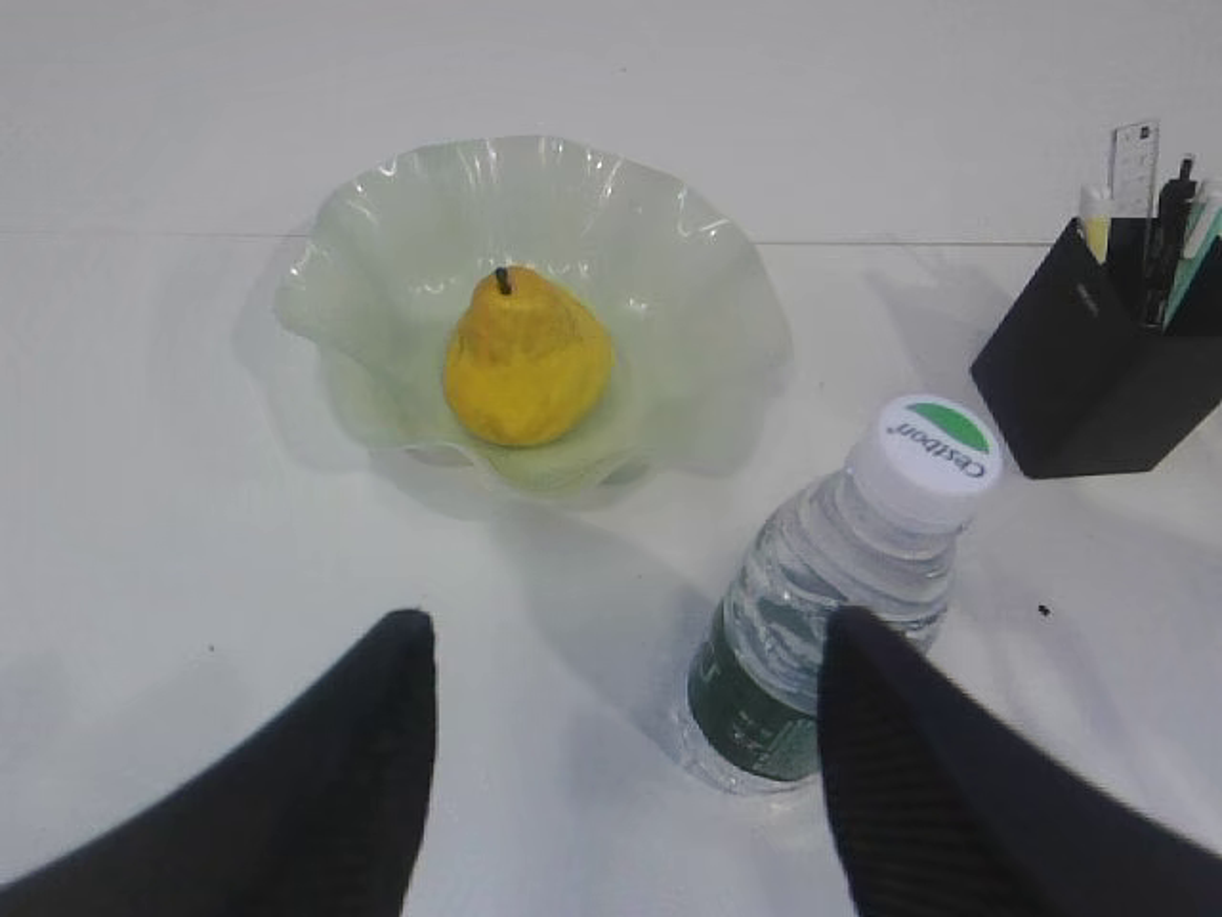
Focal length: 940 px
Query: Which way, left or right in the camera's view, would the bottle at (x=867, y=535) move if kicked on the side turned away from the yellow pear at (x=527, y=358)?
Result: Left.
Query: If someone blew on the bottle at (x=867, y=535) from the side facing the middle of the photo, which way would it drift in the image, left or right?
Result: Right.
